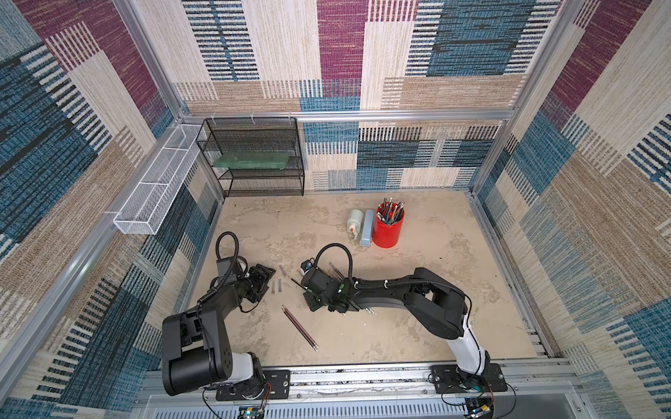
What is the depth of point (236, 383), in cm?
63.5
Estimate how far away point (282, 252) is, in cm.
103.2
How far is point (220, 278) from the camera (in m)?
0.732
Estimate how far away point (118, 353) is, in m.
0.686
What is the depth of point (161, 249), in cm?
85.4
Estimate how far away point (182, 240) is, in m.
0.972
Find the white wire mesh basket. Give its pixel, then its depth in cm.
(143, 212), 71.3 cm
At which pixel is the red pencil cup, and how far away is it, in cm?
(384, 237), 104.0 cm
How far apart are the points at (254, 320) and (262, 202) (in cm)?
53.0
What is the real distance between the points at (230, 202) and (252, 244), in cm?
26.1
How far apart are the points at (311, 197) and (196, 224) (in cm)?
48.8
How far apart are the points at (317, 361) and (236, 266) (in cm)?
37.0
